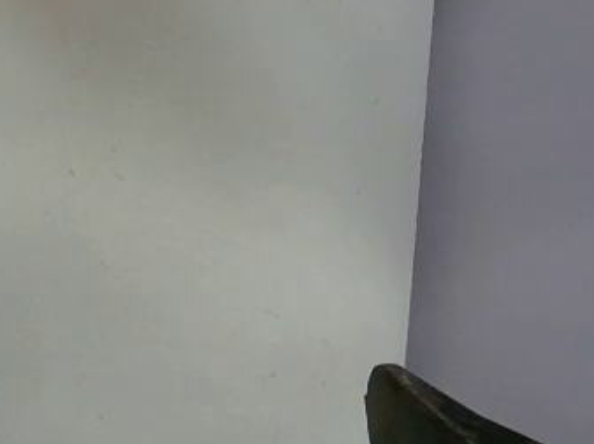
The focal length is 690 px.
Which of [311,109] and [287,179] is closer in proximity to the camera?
[287,179]

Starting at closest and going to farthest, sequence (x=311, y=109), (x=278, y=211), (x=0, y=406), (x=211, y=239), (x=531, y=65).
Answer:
(x=0, y=406), (x=211, y=239), (x=278, y=211), (x=311, y=109), (x=531, y=65)

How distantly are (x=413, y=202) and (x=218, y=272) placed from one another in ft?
1.43

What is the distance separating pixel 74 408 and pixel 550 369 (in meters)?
0.64

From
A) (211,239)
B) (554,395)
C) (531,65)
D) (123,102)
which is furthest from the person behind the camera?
(531,65)

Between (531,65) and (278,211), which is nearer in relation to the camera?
(278,211)

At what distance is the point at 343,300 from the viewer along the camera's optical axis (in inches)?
26.99

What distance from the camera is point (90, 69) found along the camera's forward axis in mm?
379

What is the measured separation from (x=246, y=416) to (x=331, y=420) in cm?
16.2

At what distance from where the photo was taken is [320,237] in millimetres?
640

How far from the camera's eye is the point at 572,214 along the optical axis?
34.19 inches

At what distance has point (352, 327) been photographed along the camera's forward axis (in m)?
0.70

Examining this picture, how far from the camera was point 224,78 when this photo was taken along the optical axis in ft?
1.64

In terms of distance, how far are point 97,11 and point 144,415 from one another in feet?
0.78

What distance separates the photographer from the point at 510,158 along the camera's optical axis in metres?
0.92

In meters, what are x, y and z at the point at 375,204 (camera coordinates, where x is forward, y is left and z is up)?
(0.759, -0.081, 0.017)

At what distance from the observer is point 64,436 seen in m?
0.35

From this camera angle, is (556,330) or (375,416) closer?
(375,416)

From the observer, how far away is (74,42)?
0.37m

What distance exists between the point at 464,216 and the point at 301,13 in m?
0.41

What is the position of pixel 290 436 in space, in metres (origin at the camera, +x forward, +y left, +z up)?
(0.586, 0.005, -0.185)

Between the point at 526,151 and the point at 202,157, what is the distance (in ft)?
1.82

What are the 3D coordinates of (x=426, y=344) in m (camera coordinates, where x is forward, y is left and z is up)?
(0.900, -0.163, -0.158)
